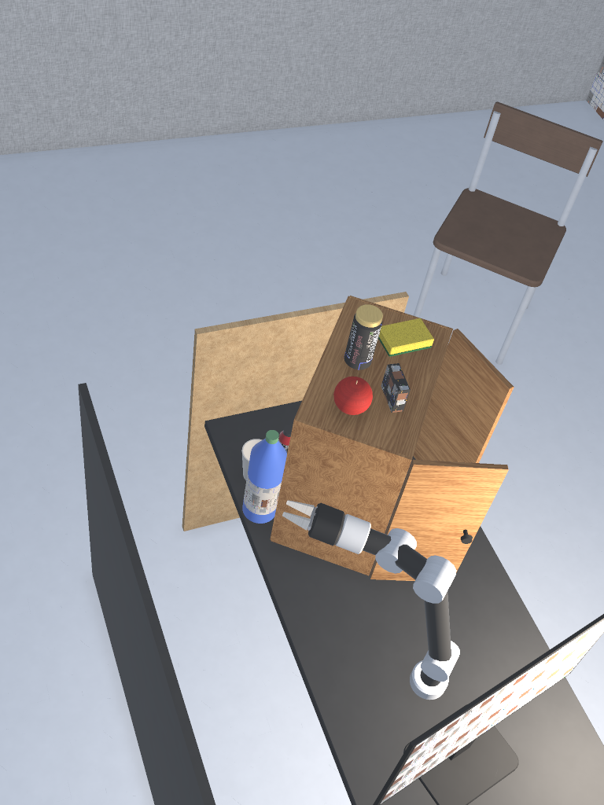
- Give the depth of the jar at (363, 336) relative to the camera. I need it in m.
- 2.03 m
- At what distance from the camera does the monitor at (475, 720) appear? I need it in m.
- 1.79 m
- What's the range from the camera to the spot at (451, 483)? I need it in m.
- 2.03 m
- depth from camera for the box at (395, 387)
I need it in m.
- 2.01 m
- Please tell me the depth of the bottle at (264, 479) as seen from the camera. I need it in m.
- 2.25 m
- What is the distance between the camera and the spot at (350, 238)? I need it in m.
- 4.24 m
